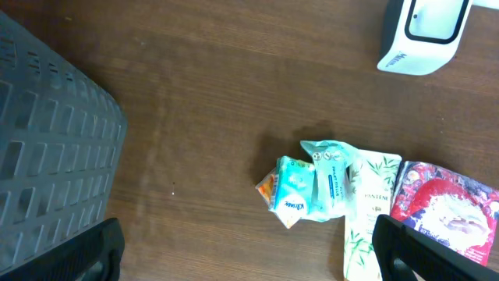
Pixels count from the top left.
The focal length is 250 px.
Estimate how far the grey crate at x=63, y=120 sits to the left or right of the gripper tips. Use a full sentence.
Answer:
The left/right displacement of the grey crate relative to the tool tip is 16.8cm to the left.
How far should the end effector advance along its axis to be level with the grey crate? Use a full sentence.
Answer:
Projected onto the approach axis, the distance from the fingertips to the grey crate comes to 14.0cm.
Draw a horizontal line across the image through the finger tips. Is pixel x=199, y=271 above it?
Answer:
No.
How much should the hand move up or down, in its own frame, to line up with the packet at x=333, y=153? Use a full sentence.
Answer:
The up/down offset of the packet at x=333, y=153 from the tool axis, in the tool frame, is 10.0cm down.
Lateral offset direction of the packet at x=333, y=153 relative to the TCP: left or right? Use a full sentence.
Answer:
Measured against the claw, the packet at x=333, y=153 lies right.
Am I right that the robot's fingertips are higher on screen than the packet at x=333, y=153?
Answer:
No.
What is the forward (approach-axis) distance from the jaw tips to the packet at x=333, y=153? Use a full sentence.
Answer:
Along the tool axis, the packet at x=333, y=153 sits beyond the tool tip by 24.1cm.
